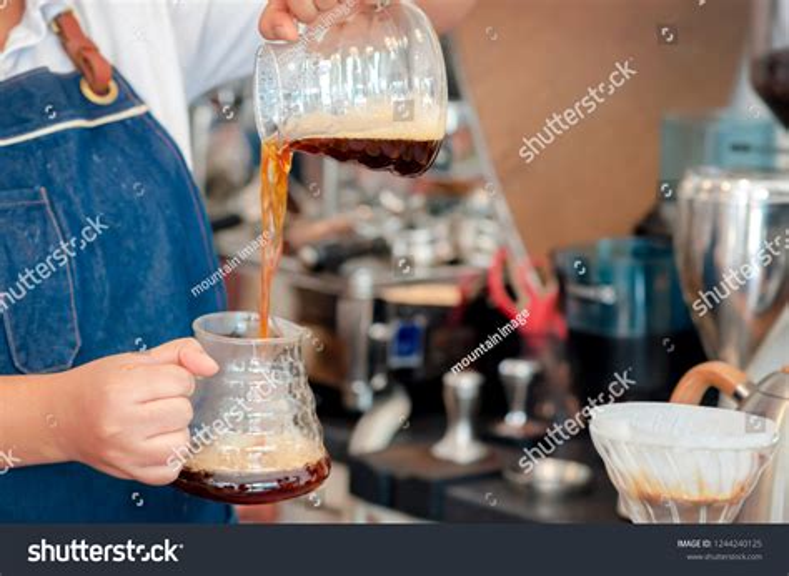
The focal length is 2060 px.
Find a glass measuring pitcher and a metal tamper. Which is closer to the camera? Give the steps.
Glass measuring pitcher: at (253, 417), depth: about 121.2 cm
Metal tamper: at (461, 420), depth: about 214.5 cm
Depths: 121.2 < 214.5
Answer: glass measuring pitcher
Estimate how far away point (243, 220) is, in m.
2.974
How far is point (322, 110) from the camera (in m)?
1.238
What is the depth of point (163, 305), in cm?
137.2
